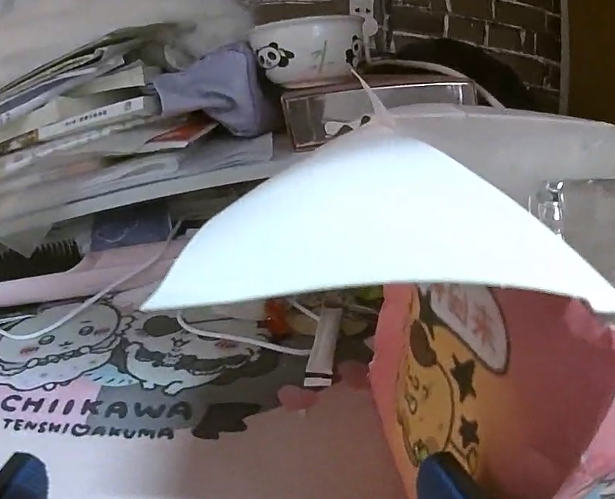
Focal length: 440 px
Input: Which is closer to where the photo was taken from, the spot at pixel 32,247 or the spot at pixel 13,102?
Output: The spot at pixel 32,247.
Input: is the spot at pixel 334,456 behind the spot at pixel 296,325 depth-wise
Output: No.
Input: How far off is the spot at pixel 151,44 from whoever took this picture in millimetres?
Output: Around 469 millimeters.
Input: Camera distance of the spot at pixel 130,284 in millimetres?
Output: Around 323 millimeters.
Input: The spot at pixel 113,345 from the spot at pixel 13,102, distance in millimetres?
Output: Around 282 millimeters.
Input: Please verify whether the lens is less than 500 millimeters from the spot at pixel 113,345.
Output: Yes.
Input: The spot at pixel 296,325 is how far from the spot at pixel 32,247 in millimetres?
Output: Around 218 millimeters.
